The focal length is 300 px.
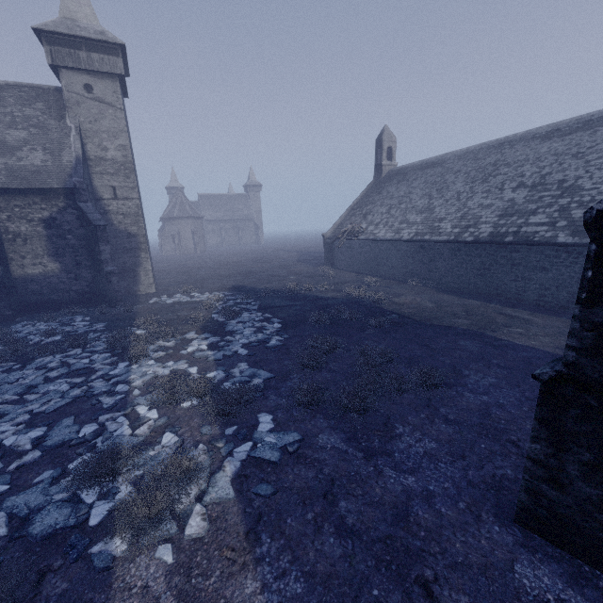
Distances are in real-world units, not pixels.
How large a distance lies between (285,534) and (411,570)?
64.3 inches

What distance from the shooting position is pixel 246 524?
14.2ft

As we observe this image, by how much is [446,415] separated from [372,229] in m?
20.1

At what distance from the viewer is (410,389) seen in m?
7.54

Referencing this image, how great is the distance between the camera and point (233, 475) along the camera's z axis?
514 cm

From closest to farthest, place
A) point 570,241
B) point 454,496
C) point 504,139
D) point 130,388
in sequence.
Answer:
point 454,496, point 130,388, point 570,241, point 504,139

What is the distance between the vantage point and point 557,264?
42.1 ft

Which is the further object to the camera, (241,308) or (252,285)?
(252,285)

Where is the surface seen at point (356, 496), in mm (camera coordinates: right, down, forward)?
(854, 3015, 4672)

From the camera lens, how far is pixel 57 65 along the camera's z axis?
56.6 ft

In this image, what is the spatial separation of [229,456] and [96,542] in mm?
2132

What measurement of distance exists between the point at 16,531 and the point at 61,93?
2412 centimetres

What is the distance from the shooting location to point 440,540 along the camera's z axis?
3963 millimetres

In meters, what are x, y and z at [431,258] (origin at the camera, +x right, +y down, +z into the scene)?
(8.14, -2.67, 18.80)

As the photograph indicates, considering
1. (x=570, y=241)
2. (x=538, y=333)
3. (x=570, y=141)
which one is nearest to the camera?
(x=538, y=333)

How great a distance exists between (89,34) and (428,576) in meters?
27.0

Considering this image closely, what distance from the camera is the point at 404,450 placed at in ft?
18.2

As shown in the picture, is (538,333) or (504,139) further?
(504,139)

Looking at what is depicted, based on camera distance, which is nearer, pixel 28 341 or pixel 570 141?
pixel 28 341

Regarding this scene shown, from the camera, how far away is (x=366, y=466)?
5.22 m

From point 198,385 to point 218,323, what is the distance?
612 centimetres

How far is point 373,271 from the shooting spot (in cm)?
2433

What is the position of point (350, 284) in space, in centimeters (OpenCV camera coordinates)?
(340, -122, 2116)
